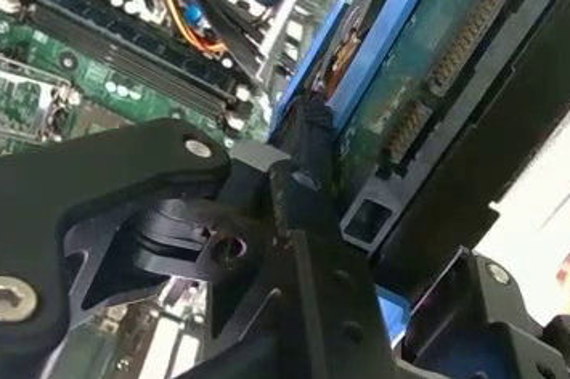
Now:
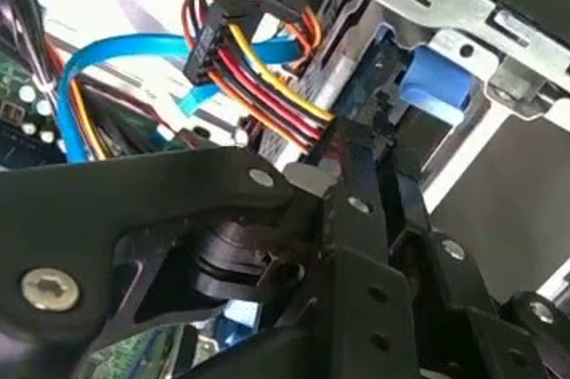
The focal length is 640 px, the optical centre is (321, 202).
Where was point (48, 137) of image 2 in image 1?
[118, 1]
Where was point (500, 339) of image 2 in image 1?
on the gripper
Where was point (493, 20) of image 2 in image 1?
out of view
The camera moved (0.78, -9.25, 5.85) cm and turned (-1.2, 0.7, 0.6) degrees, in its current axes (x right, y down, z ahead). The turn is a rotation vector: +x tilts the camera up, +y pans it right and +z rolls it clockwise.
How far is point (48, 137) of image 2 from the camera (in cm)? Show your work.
Match in image 1: (118, 1)
Lens distortion: small
With the camera's turn undone = (118, 1) rotated by (1.2, -0.7, -0.6) degrees = (106, -12)
Disparity in y = -12 - 137 = -149 px
Pixels from centre = -12 - 202 = -214 px
Depth = (focal length · move down - pixels from centre · move ahead) / disparity = (640 · (-9.25) - (-214) · 5.85) / (-149) = (-5920 - (-1251.9)) / (-149) = -4668.1 / (-149) = 31.3 cm
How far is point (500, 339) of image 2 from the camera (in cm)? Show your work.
Match in image 1: it moves with the camera, so can't triangulate
Estimated depth ≈ 9.6 cm
